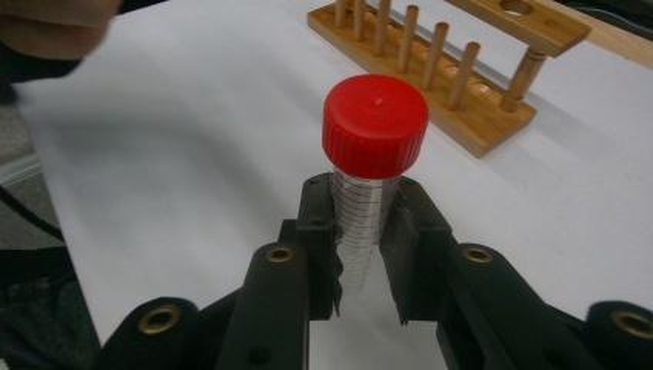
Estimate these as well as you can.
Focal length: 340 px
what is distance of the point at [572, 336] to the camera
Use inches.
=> 1.9 inches
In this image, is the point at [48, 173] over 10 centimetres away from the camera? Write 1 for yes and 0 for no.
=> 1
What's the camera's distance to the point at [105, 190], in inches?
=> 9.7 inches
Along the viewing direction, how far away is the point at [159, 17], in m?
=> 0.388 metres
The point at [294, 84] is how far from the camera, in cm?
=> 31.7 centimetres
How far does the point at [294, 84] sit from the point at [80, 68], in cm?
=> 21.6 centimetres
